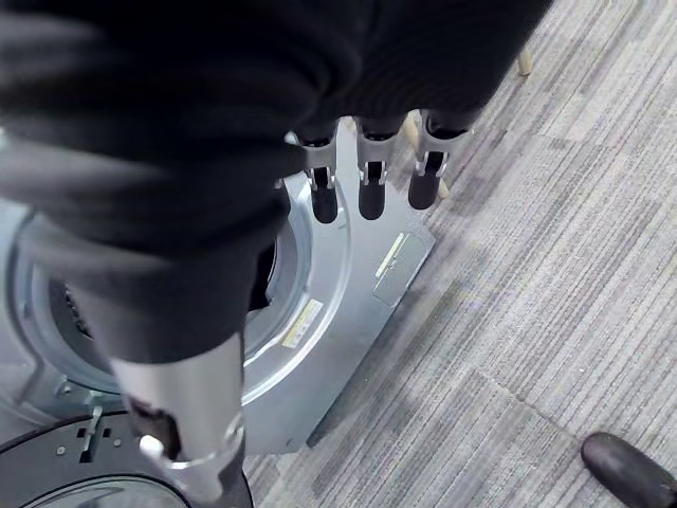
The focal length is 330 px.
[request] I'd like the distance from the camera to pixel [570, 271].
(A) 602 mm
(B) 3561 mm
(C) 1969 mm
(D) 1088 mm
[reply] A
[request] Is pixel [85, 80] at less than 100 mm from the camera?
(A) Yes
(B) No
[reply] A
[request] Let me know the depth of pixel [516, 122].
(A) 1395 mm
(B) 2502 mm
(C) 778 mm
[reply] C
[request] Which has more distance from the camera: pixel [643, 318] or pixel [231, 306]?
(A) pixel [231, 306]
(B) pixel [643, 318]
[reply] B
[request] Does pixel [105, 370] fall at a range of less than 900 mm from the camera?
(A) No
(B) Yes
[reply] B
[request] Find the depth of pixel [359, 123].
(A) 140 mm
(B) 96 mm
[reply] A
